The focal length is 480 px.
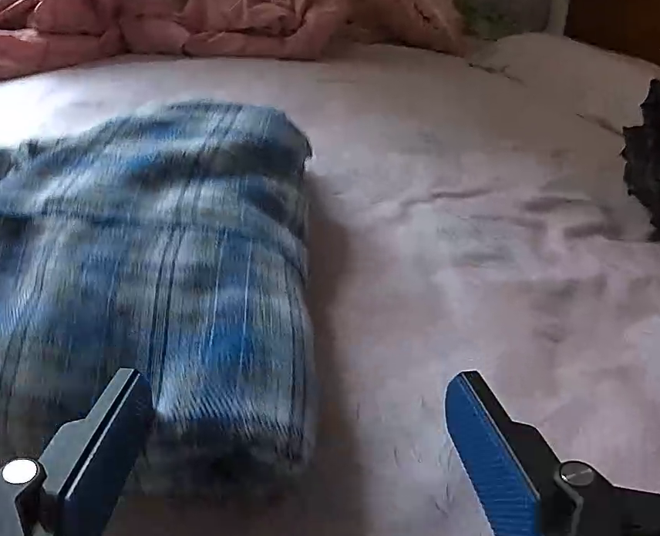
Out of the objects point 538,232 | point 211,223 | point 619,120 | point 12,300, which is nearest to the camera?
point 12,300

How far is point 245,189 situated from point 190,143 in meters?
0.041

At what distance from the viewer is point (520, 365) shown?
19.6cm

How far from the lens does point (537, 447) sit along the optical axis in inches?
3.27

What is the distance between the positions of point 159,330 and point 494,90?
28.31 inches

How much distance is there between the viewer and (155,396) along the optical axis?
0.409 feet

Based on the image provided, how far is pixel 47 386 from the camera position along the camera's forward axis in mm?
119

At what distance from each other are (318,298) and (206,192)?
72mm

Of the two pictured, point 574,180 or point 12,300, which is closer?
point 12,300

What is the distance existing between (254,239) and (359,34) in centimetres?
92.3

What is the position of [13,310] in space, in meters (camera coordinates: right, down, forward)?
(-0.102, 0.015, 0.129)

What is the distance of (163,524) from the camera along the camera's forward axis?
125 mm

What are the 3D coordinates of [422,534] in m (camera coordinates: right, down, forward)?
(0.029, 0.082, 0.127)

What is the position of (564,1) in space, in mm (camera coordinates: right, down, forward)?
(774, -845, 1216)

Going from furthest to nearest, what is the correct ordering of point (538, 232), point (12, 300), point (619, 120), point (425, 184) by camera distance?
point (619, 120), point (425, 184), point (538, 232), point (12, 300)

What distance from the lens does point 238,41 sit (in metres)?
0.736

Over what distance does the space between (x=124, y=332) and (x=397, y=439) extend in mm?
98

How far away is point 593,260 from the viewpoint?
28.0 centimetres

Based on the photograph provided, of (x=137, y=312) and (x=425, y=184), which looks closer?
(x=137, y=312)

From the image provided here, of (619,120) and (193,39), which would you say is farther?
(193,39)

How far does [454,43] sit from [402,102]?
0.482 meters

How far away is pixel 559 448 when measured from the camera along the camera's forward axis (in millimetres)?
157

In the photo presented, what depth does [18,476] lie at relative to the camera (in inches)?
2.49
